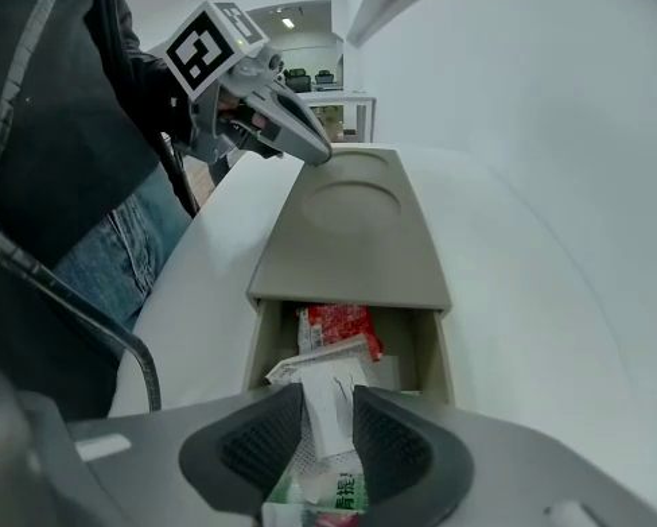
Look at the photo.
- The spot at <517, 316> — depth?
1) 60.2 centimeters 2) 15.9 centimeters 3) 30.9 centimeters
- 2
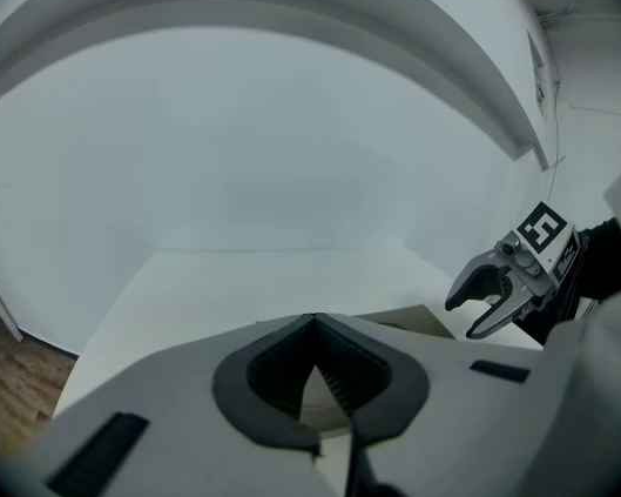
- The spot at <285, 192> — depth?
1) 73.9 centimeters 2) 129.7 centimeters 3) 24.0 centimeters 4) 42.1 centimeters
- 4
